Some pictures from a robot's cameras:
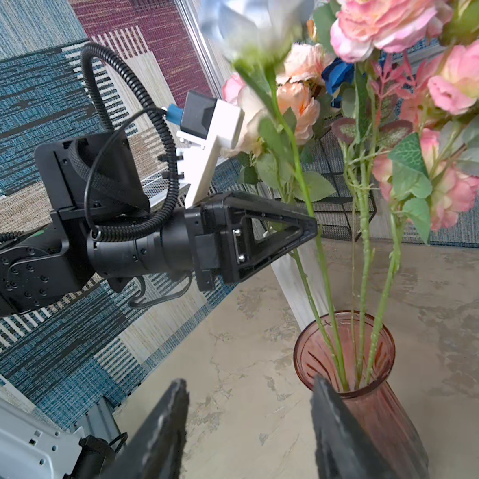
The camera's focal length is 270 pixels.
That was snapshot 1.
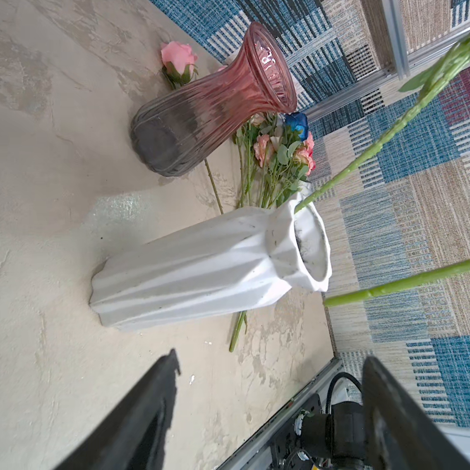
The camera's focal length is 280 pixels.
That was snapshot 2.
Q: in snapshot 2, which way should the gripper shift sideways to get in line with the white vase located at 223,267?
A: Left.
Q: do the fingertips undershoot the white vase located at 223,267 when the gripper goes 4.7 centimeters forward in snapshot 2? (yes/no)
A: Yes.
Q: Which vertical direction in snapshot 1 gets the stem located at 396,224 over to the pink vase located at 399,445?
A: Down.
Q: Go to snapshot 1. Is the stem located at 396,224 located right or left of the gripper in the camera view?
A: Right.
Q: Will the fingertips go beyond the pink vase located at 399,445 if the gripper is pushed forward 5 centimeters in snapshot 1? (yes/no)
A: No.
